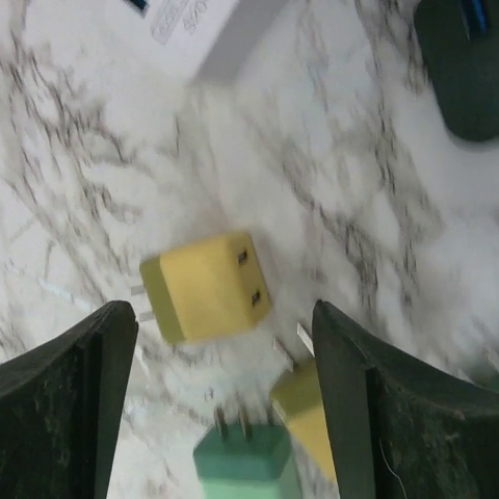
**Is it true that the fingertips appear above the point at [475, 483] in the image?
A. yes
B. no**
A. yes

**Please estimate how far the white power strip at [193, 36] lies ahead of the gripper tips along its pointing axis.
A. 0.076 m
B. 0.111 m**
A. 0.076 m

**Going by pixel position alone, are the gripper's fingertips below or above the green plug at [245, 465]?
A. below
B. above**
B. above

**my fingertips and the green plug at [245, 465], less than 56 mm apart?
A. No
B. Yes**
A. No

